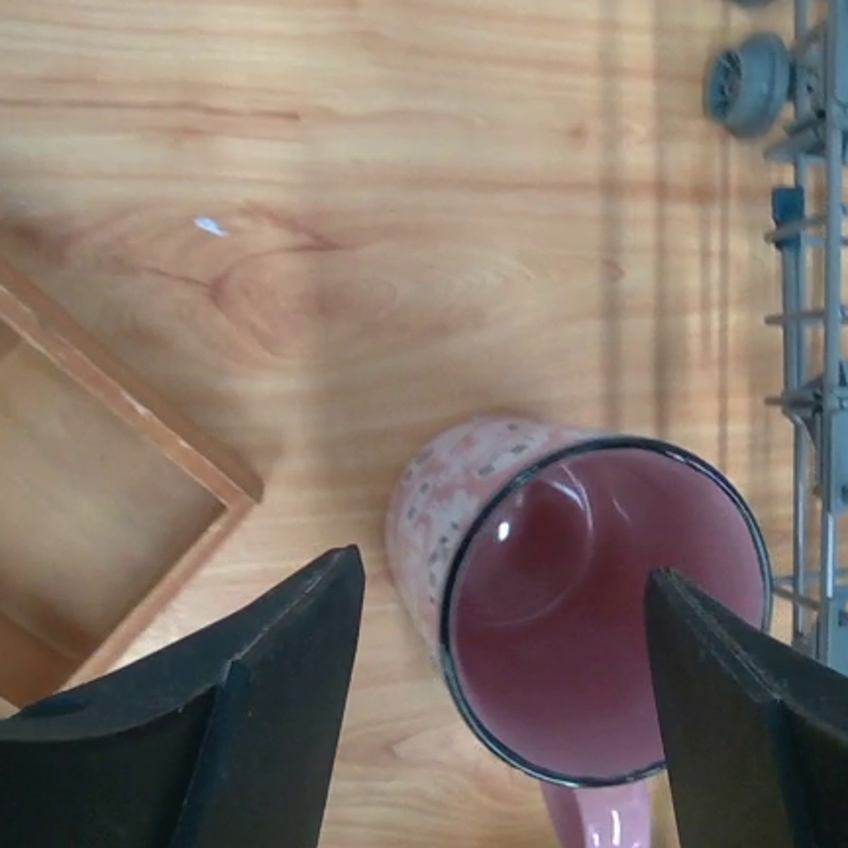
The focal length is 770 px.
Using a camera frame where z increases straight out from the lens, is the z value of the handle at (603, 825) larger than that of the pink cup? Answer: No.
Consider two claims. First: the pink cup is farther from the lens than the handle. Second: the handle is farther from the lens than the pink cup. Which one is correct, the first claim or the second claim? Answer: The first claim.
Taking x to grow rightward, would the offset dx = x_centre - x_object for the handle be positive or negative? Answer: Negative.
